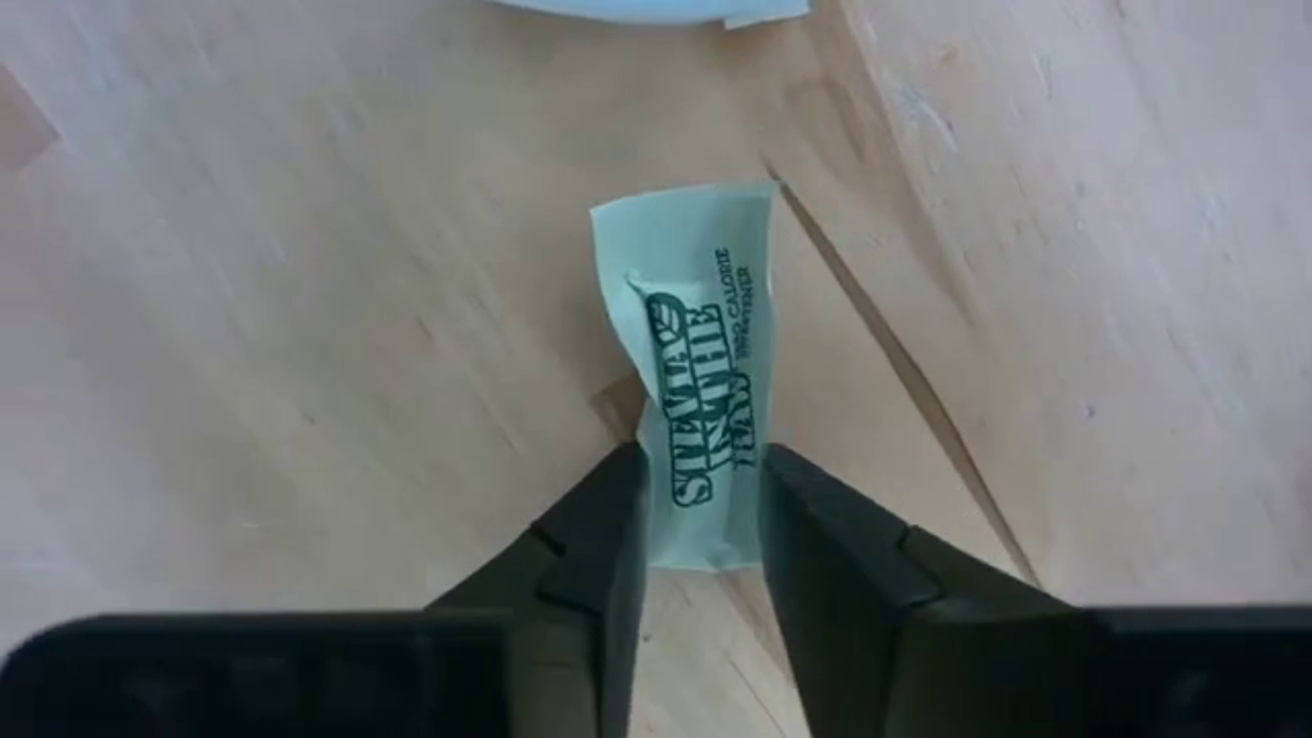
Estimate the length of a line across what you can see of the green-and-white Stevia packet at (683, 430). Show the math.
Physical span ≈ 5.6 cm
Edges: (683, 187), (683, 568)
Apparent span = 568 - 187 = 381 px
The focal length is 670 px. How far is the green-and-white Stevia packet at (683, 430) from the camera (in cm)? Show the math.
Distance = focal length × physical span / apparent span = 670 × 5.6 / 381 = 9.8 cm
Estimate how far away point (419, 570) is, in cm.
10.9
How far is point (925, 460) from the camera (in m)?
0.10
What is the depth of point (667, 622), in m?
0.11
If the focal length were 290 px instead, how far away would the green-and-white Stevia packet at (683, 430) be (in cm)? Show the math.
Distance = focal length × physical span / apparent span = 290 × 5.6 / 381 = 4.3 cm
